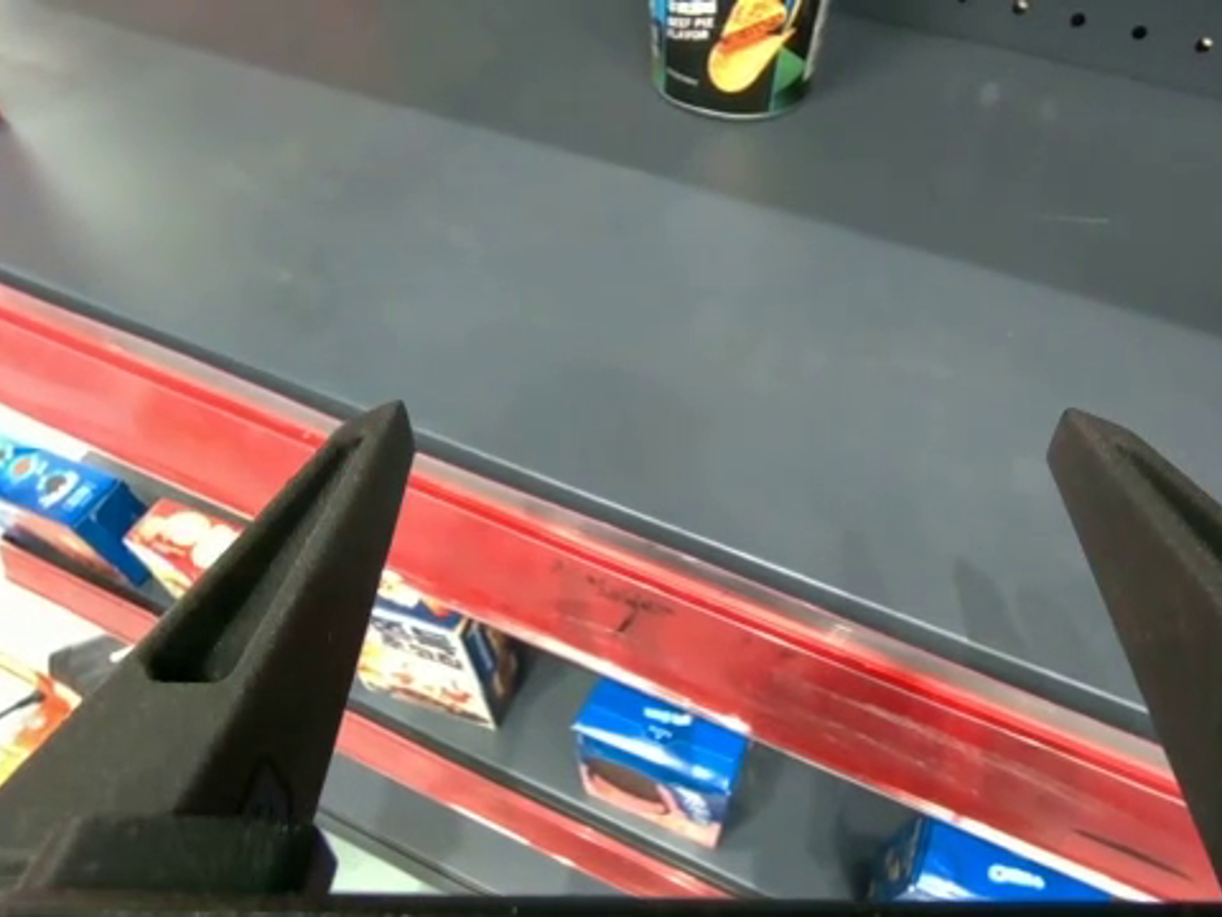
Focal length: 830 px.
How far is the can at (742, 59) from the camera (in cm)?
34.7
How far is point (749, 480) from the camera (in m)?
0.246
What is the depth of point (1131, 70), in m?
0.385
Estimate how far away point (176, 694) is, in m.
0.074
